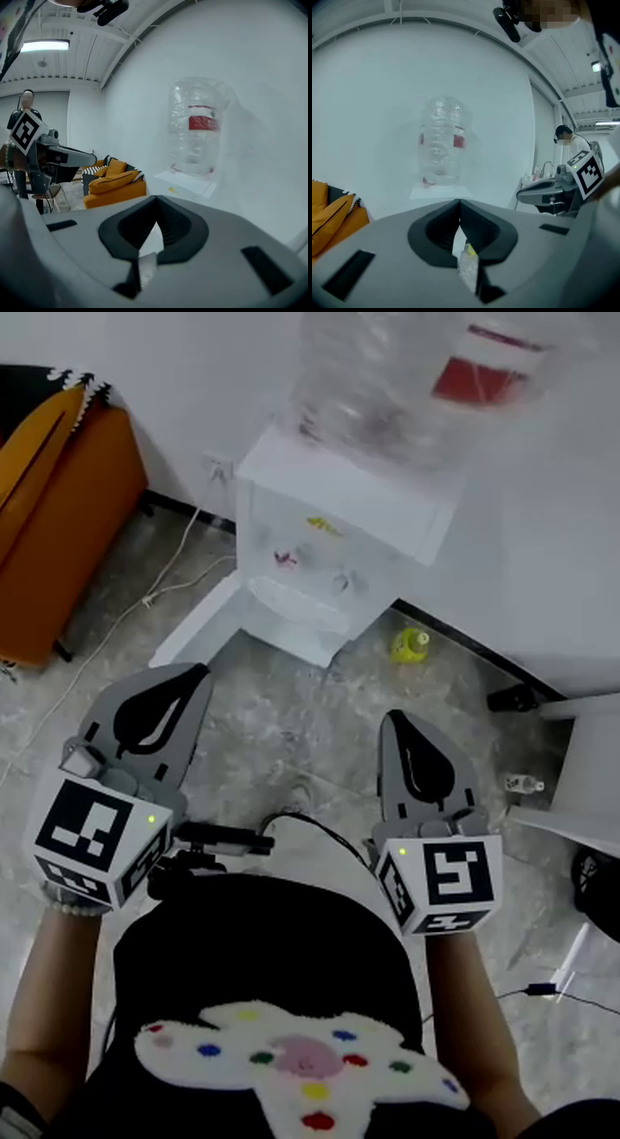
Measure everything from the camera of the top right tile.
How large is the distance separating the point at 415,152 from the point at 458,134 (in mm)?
349

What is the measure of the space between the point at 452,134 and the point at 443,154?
0.103 m

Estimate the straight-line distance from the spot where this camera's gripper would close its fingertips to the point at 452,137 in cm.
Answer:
32.9

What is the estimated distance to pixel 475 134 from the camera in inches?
29.07

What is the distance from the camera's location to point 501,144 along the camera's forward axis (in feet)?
2.780

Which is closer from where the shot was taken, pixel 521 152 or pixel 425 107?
pixel 425 107

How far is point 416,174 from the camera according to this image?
0.574m

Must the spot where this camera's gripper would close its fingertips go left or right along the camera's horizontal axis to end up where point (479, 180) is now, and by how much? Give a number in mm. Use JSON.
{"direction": "right", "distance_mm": 123}

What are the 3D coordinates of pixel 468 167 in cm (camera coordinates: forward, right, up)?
(73.1, 2.3, -11.0)

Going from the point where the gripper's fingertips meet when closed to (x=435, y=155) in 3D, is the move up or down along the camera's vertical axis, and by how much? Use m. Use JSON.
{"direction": "up", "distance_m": 0.047}

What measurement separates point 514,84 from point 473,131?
904mm

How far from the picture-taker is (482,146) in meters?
0.772

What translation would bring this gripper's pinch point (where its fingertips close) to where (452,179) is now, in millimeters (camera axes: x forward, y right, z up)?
(353, -68, -78)

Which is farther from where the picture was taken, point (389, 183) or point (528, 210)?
point (528, 210)

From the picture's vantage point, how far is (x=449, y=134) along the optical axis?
1.309 ft

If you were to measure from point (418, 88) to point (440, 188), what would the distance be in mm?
721

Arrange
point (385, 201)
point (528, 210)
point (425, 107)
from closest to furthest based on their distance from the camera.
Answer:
point (425, 107) → point (385, 201) → point (528, 210)

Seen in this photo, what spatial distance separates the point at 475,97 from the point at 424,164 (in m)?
0.692

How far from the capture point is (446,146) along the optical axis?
15.63 inches

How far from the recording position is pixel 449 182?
0.458 meters

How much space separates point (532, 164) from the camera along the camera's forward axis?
1.081m

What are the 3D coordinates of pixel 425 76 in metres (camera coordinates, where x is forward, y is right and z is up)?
(0.555, -0.307, 0.627)

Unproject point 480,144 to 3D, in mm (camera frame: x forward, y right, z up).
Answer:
(762, 125, 79)

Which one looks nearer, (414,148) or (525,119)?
(414,148)

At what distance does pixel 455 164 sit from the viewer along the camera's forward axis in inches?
17.47

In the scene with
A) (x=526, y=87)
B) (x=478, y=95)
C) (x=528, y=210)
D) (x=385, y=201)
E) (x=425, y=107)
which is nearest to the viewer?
(x=425, y=107)

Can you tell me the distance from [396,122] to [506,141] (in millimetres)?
954
